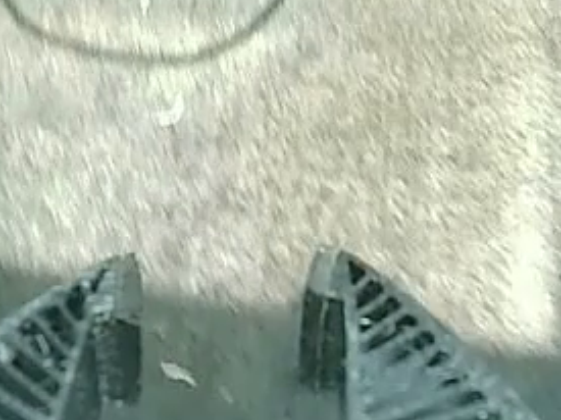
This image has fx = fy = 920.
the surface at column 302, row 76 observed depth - 10.4 in.
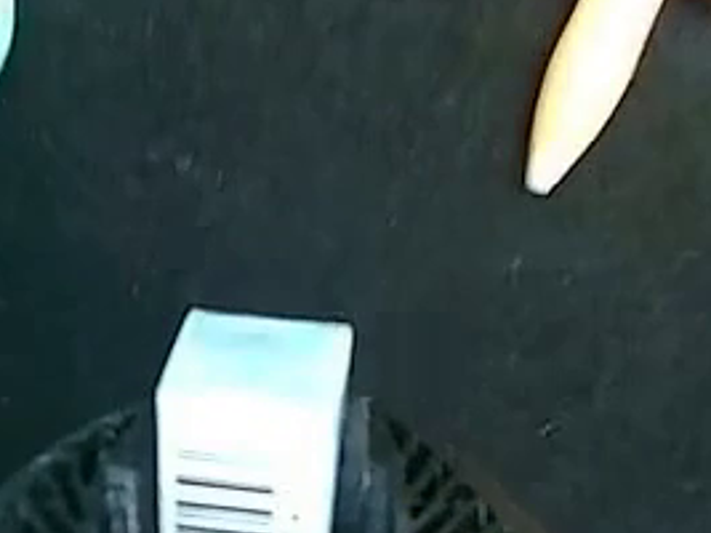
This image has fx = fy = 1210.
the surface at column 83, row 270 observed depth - 7.7 in.
